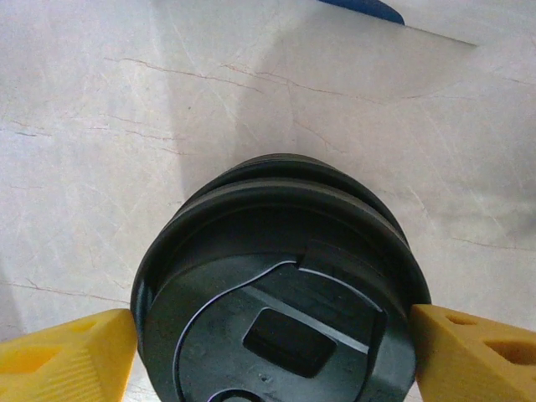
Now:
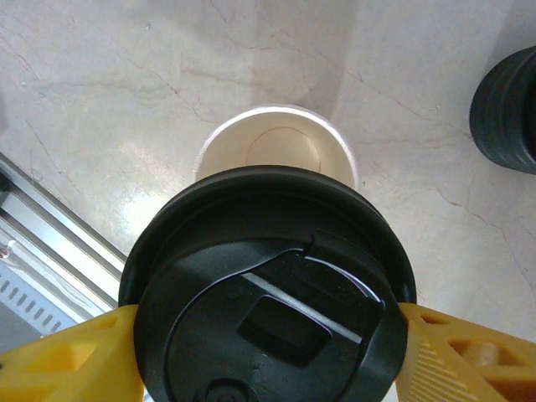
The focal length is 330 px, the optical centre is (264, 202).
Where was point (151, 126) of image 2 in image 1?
out of view
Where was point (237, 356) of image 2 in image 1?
moved
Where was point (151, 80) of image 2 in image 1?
out of view
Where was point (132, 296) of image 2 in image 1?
on the gripper
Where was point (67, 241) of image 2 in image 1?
out of view
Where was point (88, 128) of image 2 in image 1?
out of view
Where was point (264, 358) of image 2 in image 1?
moved
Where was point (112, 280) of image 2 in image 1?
out of view
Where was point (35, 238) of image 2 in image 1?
out of view
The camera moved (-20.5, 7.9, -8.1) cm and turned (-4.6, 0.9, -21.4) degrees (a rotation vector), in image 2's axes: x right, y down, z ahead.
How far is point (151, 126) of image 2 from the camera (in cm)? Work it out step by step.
Match in image 1: out of view, so can't triangulate
Estimated depth ≈ 27.9 cm
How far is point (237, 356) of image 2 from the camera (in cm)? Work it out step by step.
Match in image 1: it moved, so can't triangulate
Estimated depth ≈ 8.2 cm
